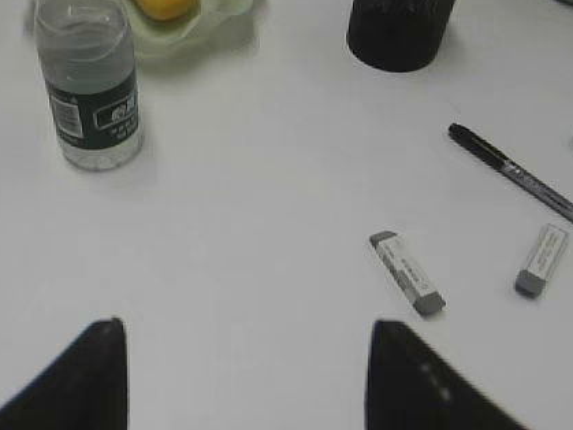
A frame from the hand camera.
Is 11 inches more than the distance from the fingertips to the glossy black pen @ column 475, row 144? (Y/N)
N.
Is 20 inches more than the distance from the fingertips to the bottle @ column 81, row 23? (Y/N)
Y.
Is 30 inches more than the distance from the fingertips to the grey-and-white eraser @ column 390, row 247? (Y/N)
Y.
